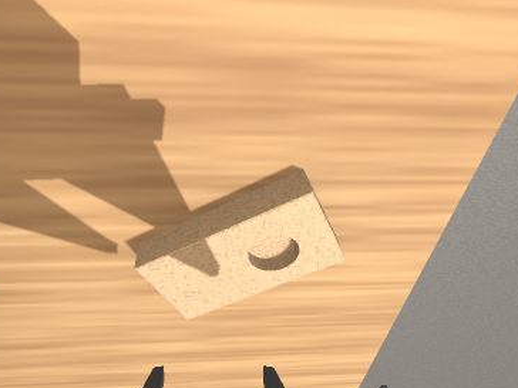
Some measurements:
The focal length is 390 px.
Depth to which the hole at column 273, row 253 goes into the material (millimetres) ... 6
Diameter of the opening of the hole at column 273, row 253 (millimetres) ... 19
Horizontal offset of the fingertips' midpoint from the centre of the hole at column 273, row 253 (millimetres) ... 27
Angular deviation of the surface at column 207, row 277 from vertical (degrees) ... 90
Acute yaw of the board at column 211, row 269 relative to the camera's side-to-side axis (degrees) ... 24
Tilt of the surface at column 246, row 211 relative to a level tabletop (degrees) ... 89
